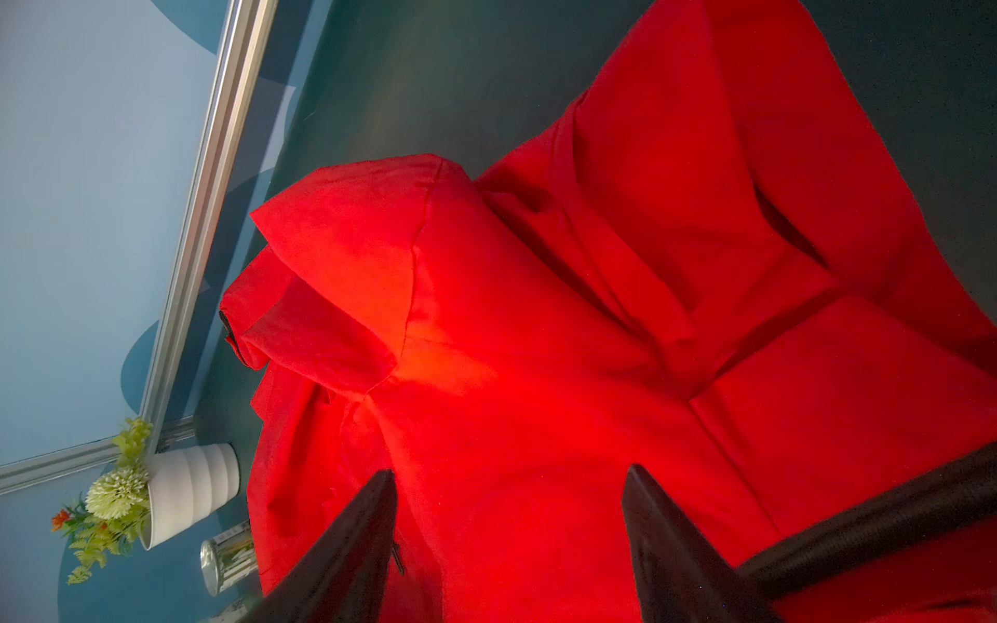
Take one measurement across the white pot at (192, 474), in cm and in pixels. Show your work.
Actual size ~ 11.9 cm
Opposite edges: (164, 453), (200, 520)
Apparent size = sqrt((200 - 164)**2 + (520 - 453)**2) = 76 px
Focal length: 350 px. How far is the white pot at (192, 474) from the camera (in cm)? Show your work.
Distance = focal length * actual size / apparent size = 350 * 11.9 / 76 = 54.8 cm
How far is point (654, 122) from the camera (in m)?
0.17
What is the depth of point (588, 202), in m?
0.18
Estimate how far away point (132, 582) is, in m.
0.62
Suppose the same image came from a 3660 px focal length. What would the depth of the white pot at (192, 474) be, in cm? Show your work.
Distance = focal length * actual size / apparent size = 3660 * 11.9 / 76 = 573.1 cm
